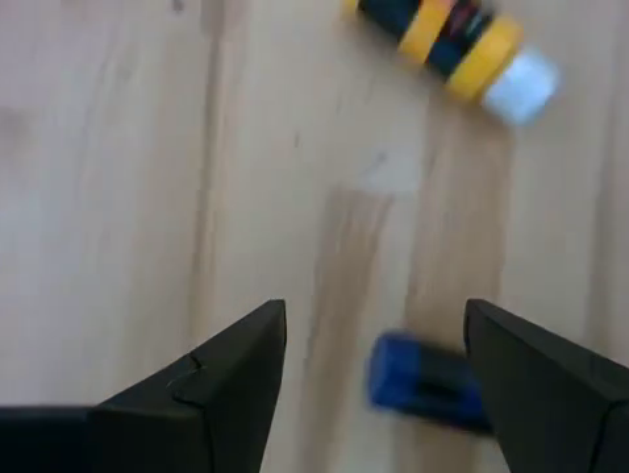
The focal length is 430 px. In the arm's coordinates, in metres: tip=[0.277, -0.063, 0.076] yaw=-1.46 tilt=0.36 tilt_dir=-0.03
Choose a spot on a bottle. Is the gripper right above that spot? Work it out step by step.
Bottle: pixel (427, 386)
Where the gripper would land: (350, 284)
Offset right in the picture ≈ 0.029 m
Offset up in the picture ≈ -0.038 m
Picture right, in the arm's axes = (cos(yaw), sin(yaw)) = (cos(-1.46), sin(-1.46)) = (0.111, -0.994)
Picture up, in the arm's axes = (-sin(yaw), cos(yaw)) = (0.994, 0.111)
Move = offset right · picture right + offset up · picture up = 0.029 · (0.111, -0.994) + (-0.038) · (0.994, 0.111) = (-0.035, -0.033) m
Goal = tip + move = (0.277, -0.063) + (-0.035, -0.033) = (0.242, -0.096) m
Distance to move = √((-0.035)² + (-0.033)²) = 0.048 m
Lined up (within 0.02 m)? 0.048 ≥ 0.02, so no
